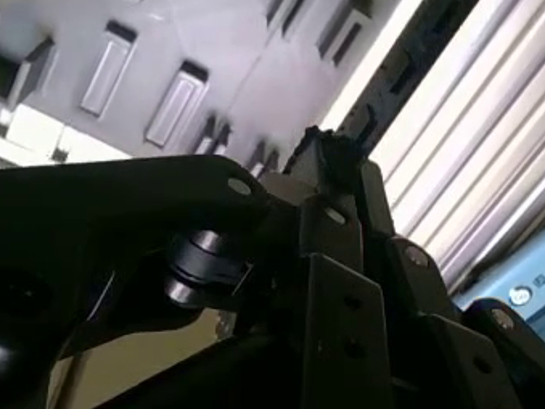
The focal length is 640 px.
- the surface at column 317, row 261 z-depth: 10 cm
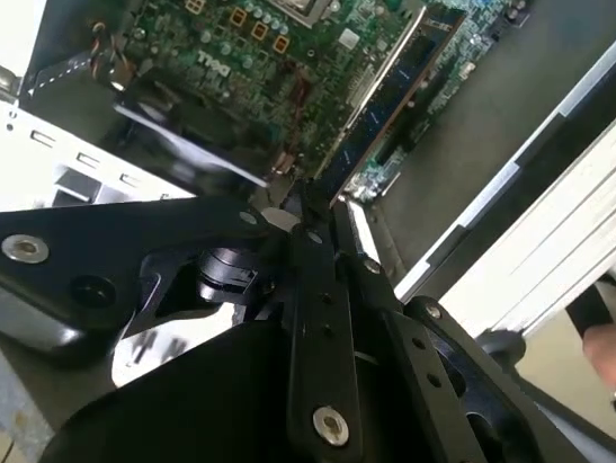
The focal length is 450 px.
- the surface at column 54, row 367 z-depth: 6 cm
